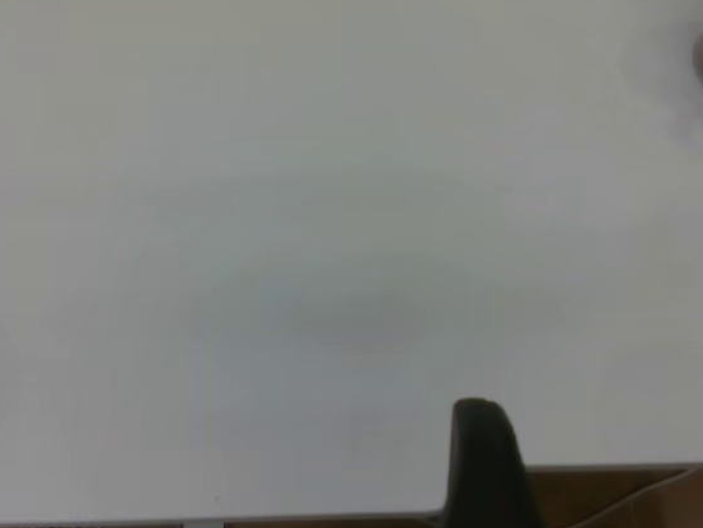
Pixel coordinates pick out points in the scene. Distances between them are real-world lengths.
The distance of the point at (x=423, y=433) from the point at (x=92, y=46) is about 38 cm.
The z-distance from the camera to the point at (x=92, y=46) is 59 cm.
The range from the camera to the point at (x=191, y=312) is 50 cm.
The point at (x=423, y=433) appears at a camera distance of 47 cm.
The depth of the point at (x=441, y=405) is 48 cm.
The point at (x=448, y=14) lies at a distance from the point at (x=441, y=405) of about 30 cm.
